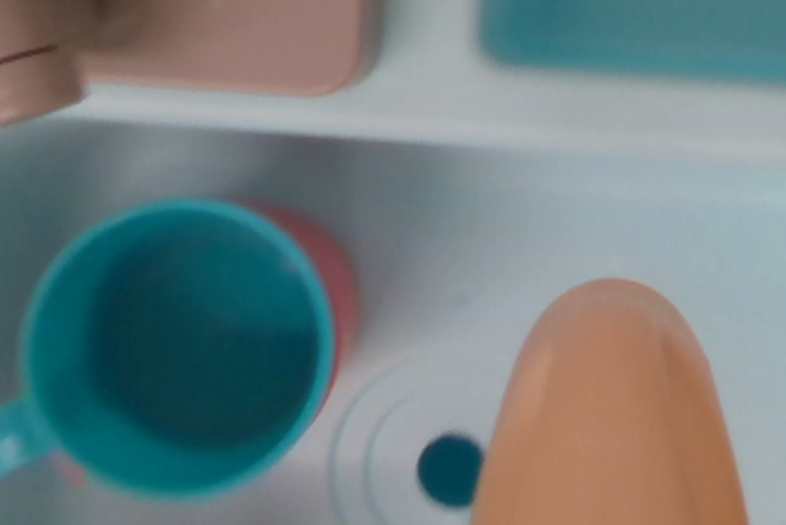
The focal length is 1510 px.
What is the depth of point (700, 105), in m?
0.292
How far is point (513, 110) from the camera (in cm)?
29.3
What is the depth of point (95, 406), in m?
0.313
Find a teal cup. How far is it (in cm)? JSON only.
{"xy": [192, 324], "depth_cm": 34.2}
